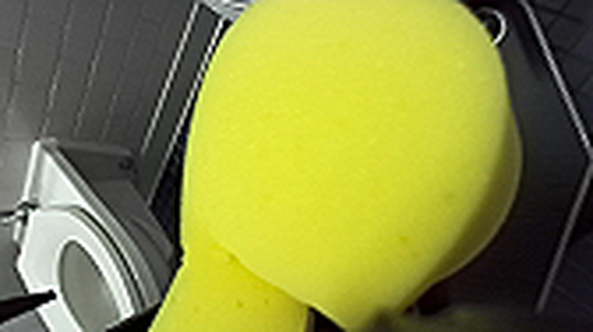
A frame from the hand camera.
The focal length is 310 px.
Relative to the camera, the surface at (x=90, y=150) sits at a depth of 93.1cm.
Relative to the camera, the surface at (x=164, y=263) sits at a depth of 73.7cm.
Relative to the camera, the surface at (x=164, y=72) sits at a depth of 109.2cm.
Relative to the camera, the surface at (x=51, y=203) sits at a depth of 81.4cm.
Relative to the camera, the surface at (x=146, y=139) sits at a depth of 111.2cm.
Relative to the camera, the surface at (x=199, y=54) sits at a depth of 105.4cm.
